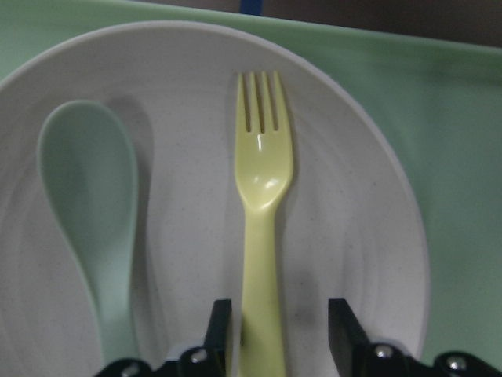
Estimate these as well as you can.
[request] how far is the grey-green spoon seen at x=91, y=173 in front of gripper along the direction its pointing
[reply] 0.8cm
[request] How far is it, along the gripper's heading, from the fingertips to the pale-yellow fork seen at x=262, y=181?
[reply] 0.7cm
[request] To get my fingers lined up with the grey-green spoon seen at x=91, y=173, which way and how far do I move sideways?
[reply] 8.4cm to the left
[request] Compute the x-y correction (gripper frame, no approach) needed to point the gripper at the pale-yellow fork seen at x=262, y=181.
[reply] 0.8cm to the left, 6.1cm up
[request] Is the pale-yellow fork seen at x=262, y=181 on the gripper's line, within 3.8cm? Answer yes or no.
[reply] no
